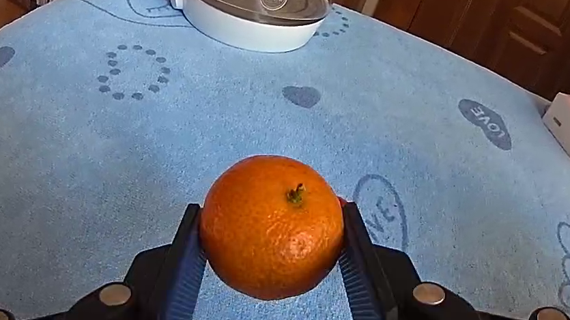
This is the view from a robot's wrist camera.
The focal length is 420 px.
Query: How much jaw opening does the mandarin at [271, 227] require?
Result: 38mm.
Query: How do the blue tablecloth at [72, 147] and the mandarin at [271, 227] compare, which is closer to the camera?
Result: The mandarin.
